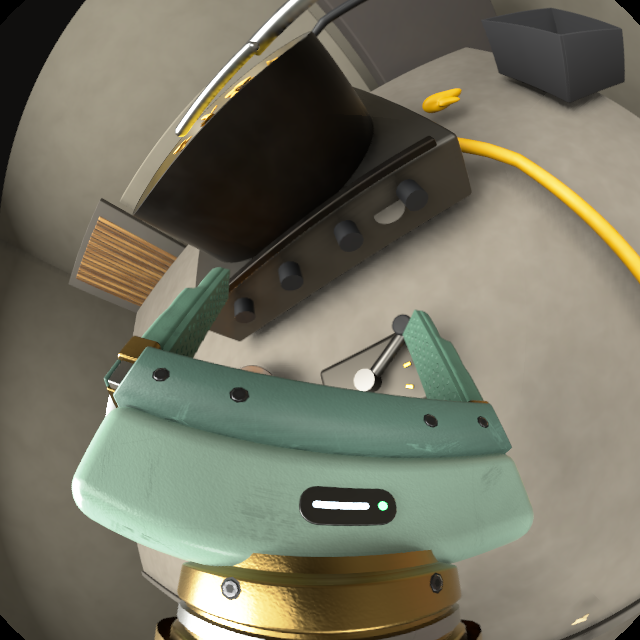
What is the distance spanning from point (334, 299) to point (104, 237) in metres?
1.372

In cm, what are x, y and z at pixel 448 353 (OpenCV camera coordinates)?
(6.3, 1.6, 11.8)

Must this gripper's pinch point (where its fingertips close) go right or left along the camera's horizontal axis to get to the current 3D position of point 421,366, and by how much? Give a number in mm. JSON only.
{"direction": "right", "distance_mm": 53}

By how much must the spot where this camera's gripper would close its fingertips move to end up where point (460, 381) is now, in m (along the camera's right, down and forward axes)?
(0.060, 0.037, -0.051)

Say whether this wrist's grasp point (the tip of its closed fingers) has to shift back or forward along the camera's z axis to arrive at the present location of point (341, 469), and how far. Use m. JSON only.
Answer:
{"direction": "back", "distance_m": 0.105}

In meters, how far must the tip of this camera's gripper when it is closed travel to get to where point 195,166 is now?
0.235

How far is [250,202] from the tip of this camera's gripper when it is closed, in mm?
227

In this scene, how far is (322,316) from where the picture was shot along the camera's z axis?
50.1cm

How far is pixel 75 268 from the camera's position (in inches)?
43.15

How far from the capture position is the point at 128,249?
1158mm

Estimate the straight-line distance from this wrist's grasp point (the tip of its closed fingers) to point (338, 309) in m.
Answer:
0.334

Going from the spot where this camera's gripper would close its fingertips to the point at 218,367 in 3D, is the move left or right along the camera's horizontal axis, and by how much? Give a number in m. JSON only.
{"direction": "left", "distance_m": 0.027}

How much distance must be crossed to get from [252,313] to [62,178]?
2286 mm

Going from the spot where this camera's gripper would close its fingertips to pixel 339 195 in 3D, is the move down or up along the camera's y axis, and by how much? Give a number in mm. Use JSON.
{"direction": "up", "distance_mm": 153}

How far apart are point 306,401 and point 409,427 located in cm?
2.7

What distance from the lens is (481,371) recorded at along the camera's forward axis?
0.306 m

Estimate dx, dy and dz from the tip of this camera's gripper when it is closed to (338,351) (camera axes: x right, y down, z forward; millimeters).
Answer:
(31, 65, 302)

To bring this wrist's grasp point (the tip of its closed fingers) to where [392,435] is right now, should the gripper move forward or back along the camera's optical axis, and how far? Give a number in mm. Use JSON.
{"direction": "back", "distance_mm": 95}

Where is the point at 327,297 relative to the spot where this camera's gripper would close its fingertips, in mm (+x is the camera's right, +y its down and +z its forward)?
(13, -34, 357)

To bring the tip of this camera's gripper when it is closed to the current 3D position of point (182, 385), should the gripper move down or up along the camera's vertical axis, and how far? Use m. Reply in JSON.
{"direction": "down", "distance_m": 0.025}
